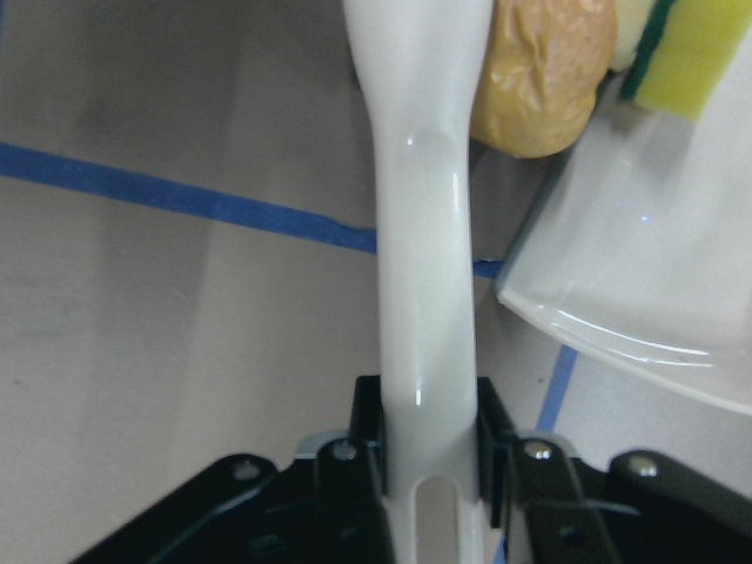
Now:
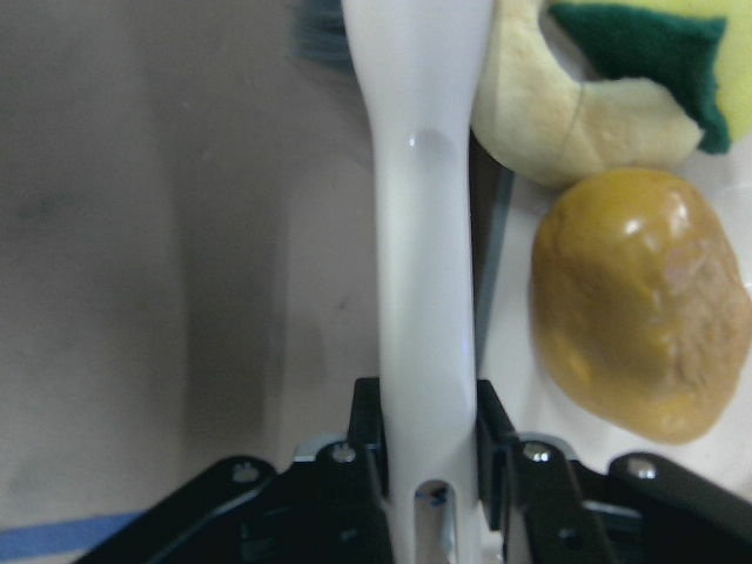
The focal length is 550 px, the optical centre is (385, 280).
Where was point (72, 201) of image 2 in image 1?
out of view
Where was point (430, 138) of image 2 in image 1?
moved
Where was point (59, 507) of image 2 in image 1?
[112, 154]
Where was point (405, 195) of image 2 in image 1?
moved
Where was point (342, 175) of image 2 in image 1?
out of view
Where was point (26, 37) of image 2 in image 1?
out of view
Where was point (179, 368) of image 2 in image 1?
[239, 64]
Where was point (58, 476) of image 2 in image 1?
[117, 126]
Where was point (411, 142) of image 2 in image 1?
moved
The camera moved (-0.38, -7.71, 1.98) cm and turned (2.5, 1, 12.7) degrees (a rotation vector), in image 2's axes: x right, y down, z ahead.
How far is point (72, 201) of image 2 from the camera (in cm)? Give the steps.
Match in image 1: out of view, so can't triangulate
Estimated depth ≈ 15.0 cm
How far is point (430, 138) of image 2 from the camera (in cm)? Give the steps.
Match in image 1: it moved, so can't triangulate
Estimated depth ≈ 13.6 cm
